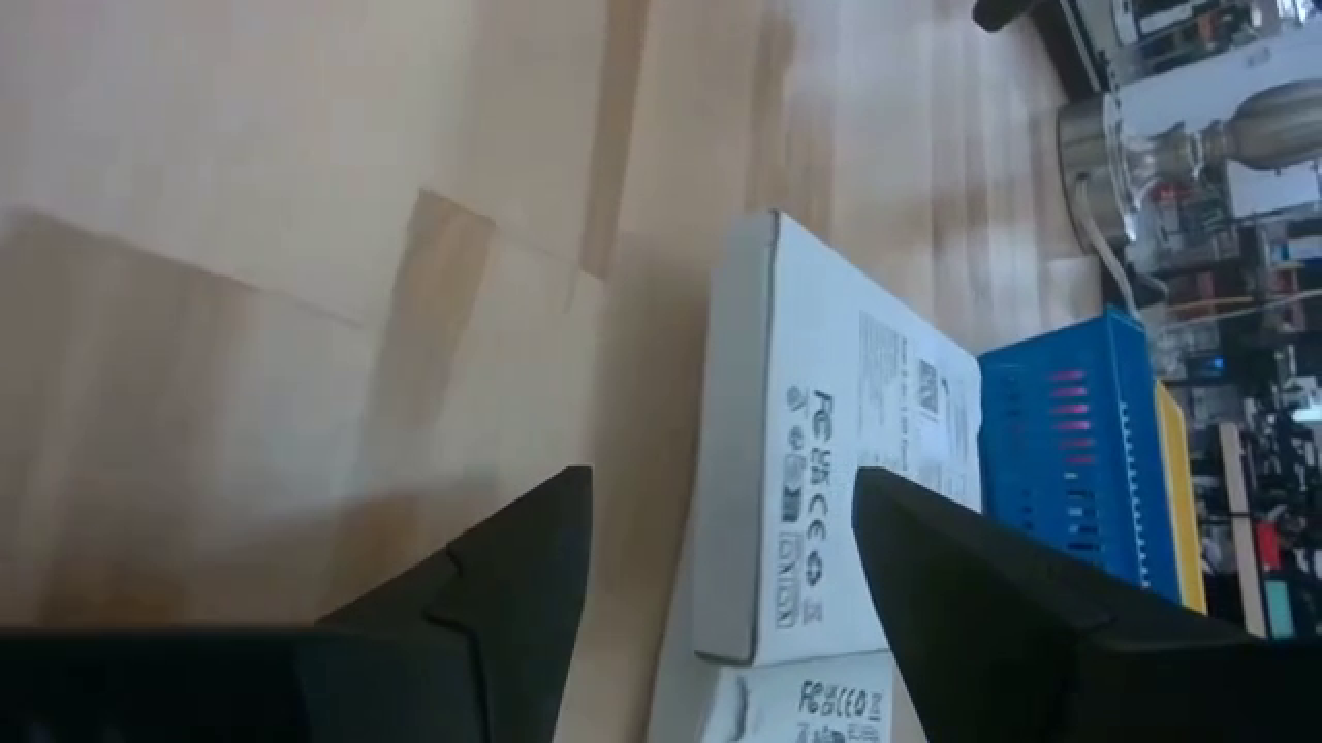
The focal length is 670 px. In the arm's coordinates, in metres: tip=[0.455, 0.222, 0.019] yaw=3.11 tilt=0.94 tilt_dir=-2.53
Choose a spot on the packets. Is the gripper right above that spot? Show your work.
Packets: pixel (796, 465)
Where the gripper would land: (599, 486)
Offset right in the image ≈ 0.018 m
Offset up in the image ≈ 0.004 m
Image right, in the arm's axes = (cos(yaw), sin(yaw)) = (cos(3.11), sin(3.11)) = (-1.000, 0.032)
Image up, in the arm's axes = (-sin(yaw), cos(yaw)) = (-0.032, -1.000)
Move = offset right * image right + offset up * image up = 0.018 * (-1.000, 0.032) + 0.004 * (-0.032, -1.000) = (-0.018, -0.003) m
Goal = tip + move = (0.455, 0.222) + (-0.018, -0.003) = (0.437, 0.219) m
Length of the move = sqrt((-0.018)^2 + (-0.003)^2) = 0.018 m
Lined up (within 0.02 m)? 0.018 < 0.02, so yes
